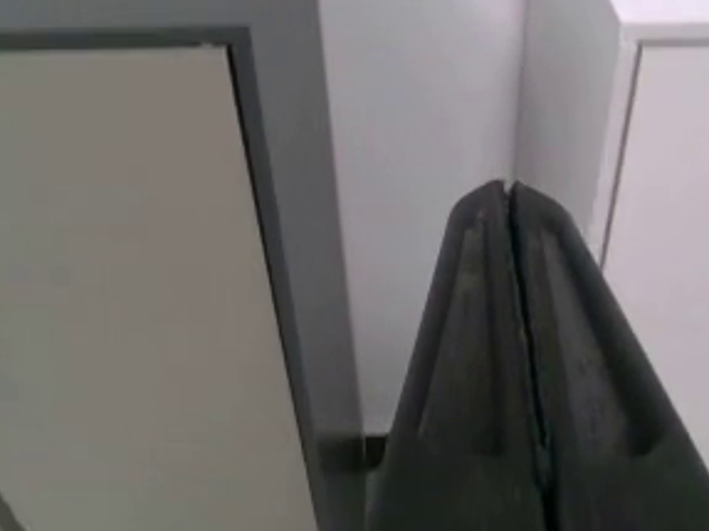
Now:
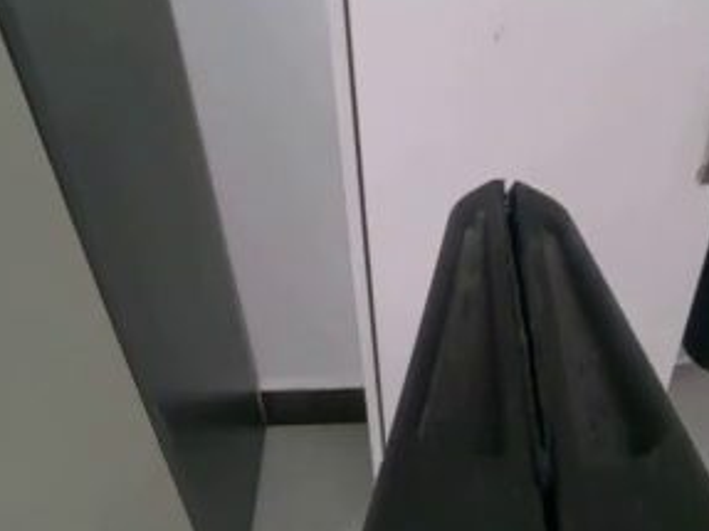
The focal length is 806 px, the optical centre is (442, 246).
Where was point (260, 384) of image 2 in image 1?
[364, 426]
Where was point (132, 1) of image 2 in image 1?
[307, 41]
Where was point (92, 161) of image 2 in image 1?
[292, 227]
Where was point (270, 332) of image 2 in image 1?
[384, 375]
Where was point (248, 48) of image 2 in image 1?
[401, 85]
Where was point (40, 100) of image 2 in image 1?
[264, 167]
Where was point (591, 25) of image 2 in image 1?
out of view
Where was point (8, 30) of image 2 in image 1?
[244, 93]
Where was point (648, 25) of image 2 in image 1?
out of view
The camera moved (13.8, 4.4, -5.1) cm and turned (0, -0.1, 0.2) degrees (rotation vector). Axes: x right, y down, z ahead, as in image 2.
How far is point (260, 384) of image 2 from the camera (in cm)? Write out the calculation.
In image 1: (364, 426)
Lens distortion: small
Without the rotation = (364, 426) rotated by (0, 0.1, -0.2) degrees = (366, 426)
Disparity in x = 366 - 260 = 106 px
Pixels from centre = 366 - 442 = -76 px
Depth = (focal length * move right - pixels from centre * move ahead) / disparity = (806 * 13.8 - (-76) * (-5.1)) / 106 = (11122.8 - 387.6) / 106 = 10735.2 / 106 = 101.3 cm
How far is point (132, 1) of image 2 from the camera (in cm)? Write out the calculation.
In image 1: (307, 41)
Lens distortion: small
Without the rotation = (307, 41) rotated by (0, 0.1, -0.2) degrees = (308, 42)
Disparity in x = 308 - 132 = 176 px
Pixels from centre = 308 - 442 = -134 px
Depth = (focal length * move right - pixels from centre * move ahead) / disparity = (806 * 13.8 - (-134) * (-5.1)) / 176 = (11122.8 - 683.4) / 176 = 10439.4 / 176 = 59.3 cm
